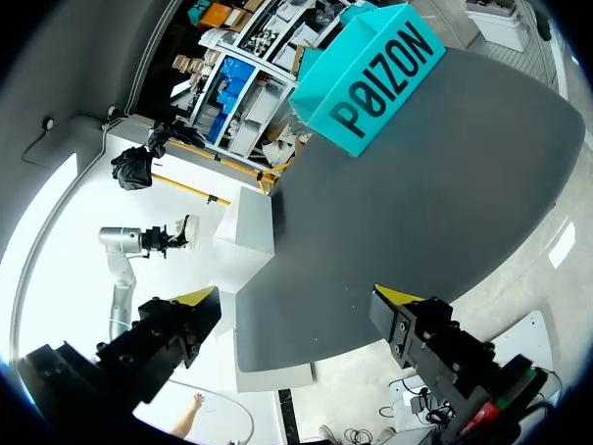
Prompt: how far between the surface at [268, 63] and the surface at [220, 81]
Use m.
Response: 0.666 m

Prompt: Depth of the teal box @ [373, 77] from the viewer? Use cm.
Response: 32.3 cm

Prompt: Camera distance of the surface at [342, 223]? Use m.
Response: 0.447 m

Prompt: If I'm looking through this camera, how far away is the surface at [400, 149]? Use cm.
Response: 35.6 cm

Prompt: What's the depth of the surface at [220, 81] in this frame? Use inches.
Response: 75.6 in

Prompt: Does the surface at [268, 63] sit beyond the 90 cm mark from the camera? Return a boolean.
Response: true

